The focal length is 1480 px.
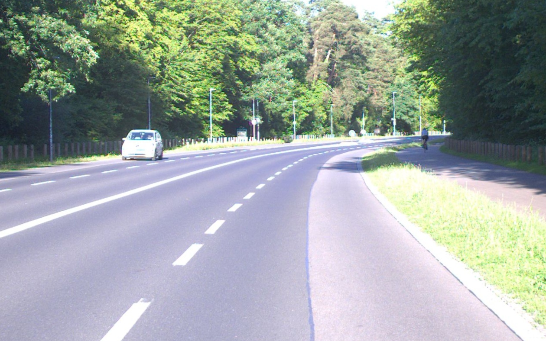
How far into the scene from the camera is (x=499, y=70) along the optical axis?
7754cm

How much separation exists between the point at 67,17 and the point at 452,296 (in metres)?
53.3

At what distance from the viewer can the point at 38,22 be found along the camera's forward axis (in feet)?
213

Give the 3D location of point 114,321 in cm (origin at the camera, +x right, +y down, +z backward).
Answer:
(-123, 116, -1154)

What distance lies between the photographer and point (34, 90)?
71.3m

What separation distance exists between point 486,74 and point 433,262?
200 ft

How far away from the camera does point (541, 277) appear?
48.4 ft

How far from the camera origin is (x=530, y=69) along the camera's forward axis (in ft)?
216

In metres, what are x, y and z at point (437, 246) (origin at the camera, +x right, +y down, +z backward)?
(2.17, 0.99, -19.60)

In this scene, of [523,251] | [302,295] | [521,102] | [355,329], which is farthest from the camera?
[521,102]

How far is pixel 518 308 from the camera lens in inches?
501

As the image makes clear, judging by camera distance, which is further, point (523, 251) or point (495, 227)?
point (495, 227)

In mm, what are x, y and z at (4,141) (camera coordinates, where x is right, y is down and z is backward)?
(-12787, -1362, -70853)

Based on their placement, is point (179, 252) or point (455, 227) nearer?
point (179, 252)

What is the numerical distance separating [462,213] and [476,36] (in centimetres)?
4151

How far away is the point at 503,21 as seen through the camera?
211 feet

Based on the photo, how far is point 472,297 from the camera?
13.5m

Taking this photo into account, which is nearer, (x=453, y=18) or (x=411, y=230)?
(x=411, y=230)

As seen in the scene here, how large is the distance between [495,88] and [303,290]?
55.6 m

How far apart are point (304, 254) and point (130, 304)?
215 inches

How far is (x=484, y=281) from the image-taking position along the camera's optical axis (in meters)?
14.9

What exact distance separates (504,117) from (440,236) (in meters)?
51.7

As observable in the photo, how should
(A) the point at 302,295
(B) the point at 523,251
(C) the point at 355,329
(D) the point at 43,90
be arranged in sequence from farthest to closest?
(D) the point at 43,90 → (B) the point at 523,251 → (A) the point at 302,295 → (C) the point at 355,329
